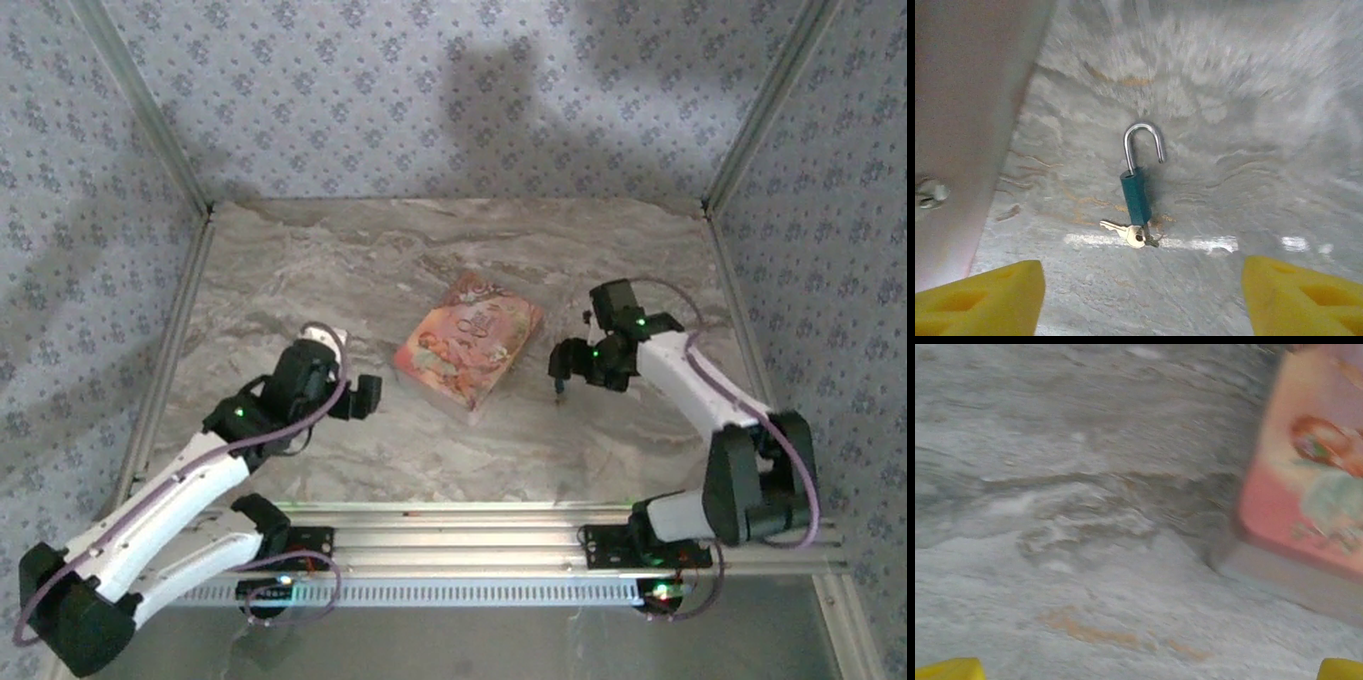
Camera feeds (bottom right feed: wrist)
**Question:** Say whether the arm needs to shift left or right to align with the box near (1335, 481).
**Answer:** right

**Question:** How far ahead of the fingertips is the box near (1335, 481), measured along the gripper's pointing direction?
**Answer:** about 11.6 cm

